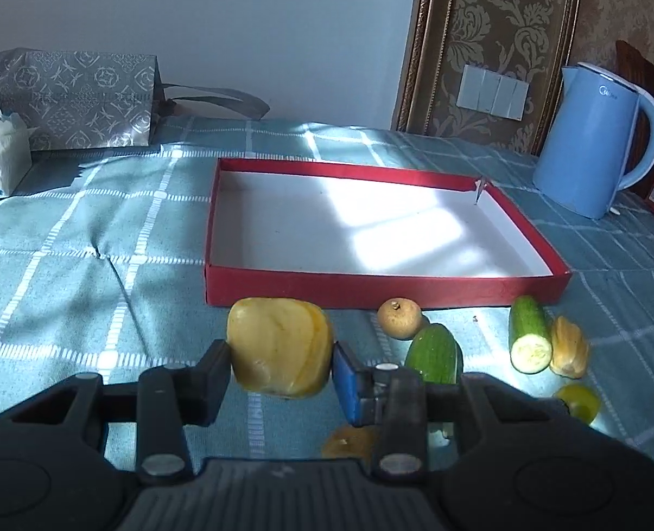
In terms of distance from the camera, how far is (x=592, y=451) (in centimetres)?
5.7

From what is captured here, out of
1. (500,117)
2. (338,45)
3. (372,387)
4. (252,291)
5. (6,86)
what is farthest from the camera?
(500,117)

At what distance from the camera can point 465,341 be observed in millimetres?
287

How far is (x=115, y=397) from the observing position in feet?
0.28

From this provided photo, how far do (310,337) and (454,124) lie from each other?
749mm

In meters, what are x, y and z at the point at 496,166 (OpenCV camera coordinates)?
(0.286, -0.160, 0.620)

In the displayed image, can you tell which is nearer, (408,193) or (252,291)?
(252,291)

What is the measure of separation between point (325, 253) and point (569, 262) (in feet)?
0.99

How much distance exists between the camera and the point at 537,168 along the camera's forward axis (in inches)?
23.94

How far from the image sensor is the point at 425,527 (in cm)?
4.8

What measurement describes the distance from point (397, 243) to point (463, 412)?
290 millimetres

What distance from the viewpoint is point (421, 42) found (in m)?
0.64

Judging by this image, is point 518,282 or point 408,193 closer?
point 518,282

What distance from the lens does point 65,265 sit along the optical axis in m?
0.27

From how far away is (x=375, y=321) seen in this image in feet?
0.94

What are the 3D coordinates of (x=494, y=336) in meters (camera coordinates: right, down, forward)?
(0.132, 0.056, 0.295)

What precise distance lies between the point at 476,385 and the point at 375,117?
2.529 ft
